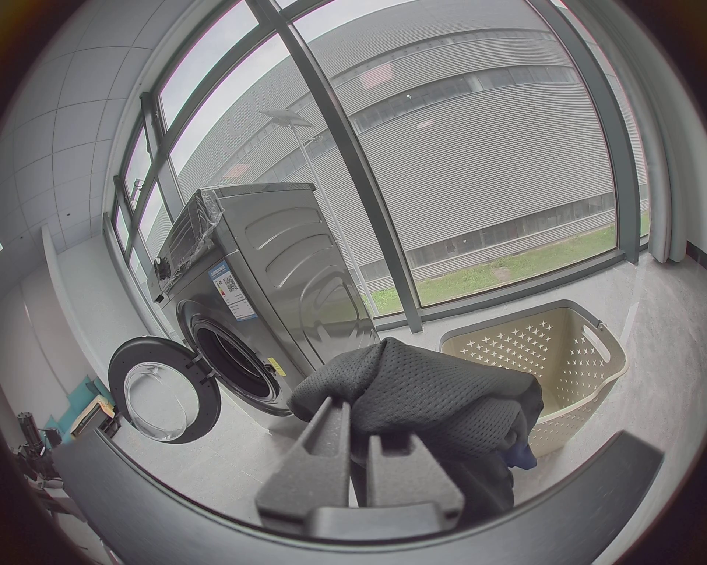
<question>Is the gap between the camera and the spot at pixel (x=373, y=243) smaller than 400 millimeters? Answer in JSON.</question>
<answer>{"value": false}</answer>
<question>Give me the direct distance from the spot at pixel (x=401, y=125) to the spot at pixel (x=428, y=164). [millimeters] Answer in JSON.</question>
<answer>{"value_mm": 223}</answer>
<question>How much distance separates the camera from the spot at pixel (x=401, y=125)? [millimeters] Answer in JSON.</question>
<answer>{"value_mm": 708}</answer>
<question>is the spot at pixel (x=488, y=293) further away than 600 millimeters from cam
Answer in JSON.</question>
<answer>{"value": true}</answer>
